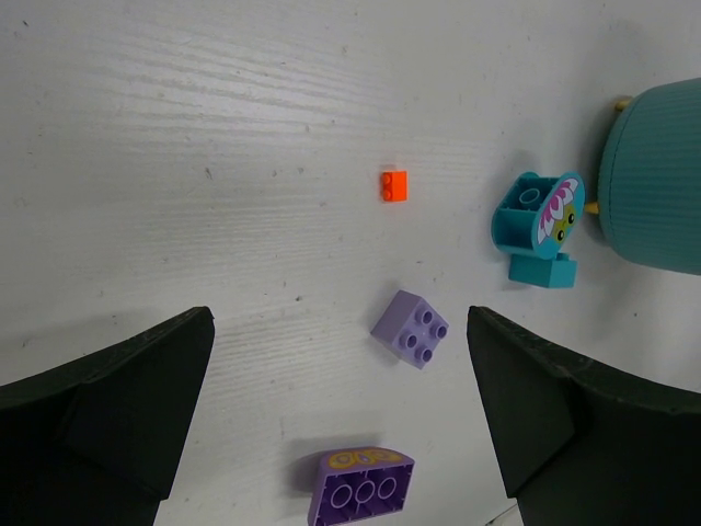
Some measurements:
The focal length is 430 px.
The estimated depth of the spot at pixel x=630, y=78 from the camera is 0.353 metres.
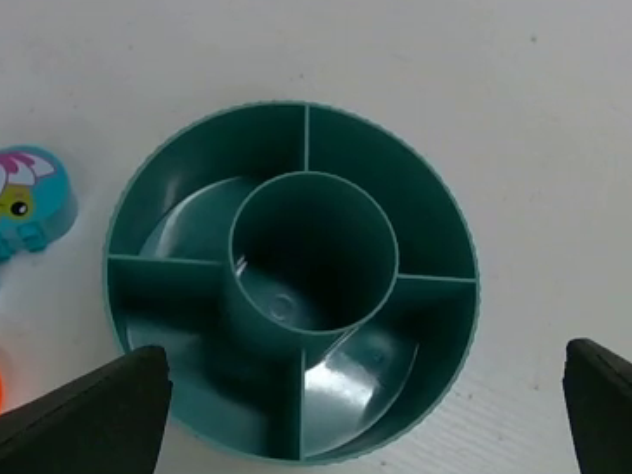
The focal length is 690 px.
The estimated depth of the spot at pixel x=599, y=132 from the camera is 0.439 metres.
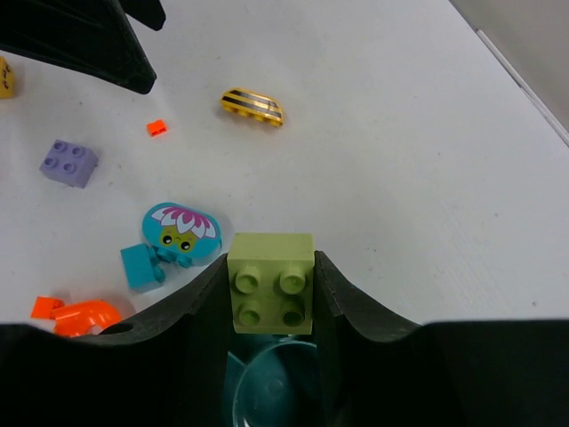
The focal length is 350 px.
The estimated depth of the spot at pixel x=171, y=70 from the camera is 0.367 metres.
